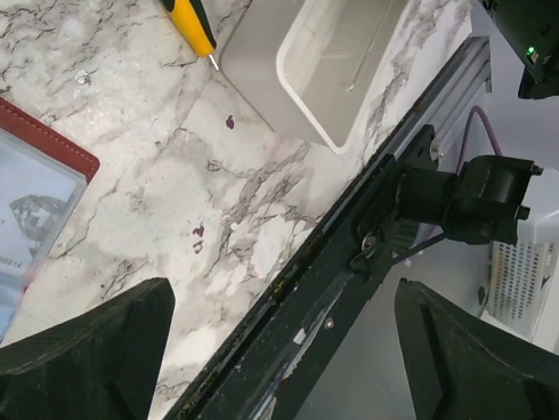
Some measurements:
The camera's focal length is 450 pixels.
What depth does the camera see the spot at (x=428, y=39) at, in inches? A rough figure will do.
About 21 inches.

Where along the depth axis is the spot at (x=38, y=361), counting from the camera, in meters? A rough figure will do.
That's 0.08 meters.

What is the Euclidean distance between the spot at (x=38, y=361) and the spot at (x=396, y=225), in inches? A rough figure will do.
Best guess: 19 inches.

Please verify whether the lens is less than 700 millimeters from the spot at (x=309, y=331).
yes

